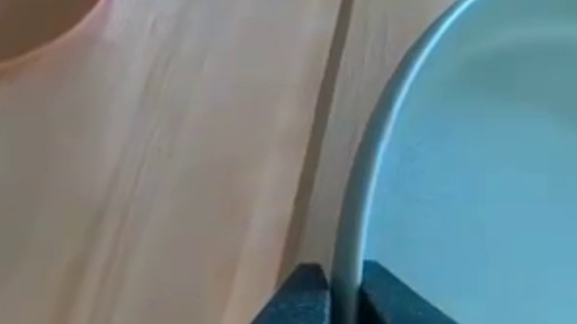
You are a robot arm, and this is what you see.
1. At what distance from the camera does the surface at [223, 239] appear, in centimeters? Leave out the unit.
30
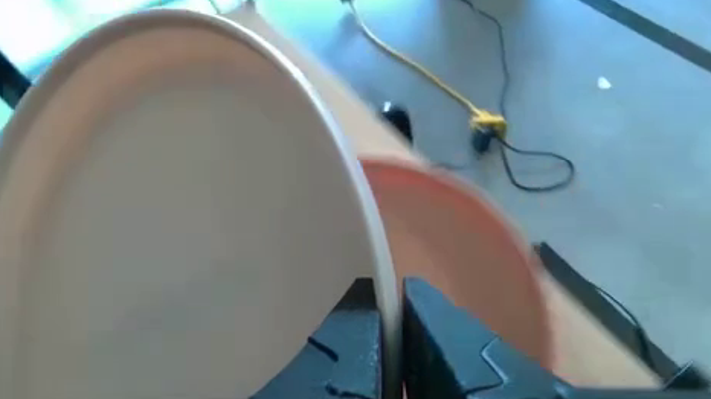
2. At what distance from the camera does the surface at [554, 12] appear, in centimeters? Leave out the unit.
179
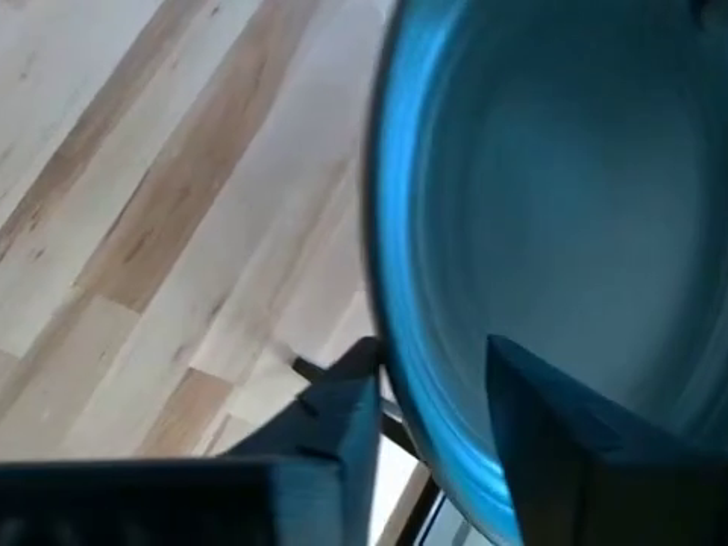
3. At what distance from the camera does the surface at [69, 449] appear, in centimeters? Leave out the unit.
32
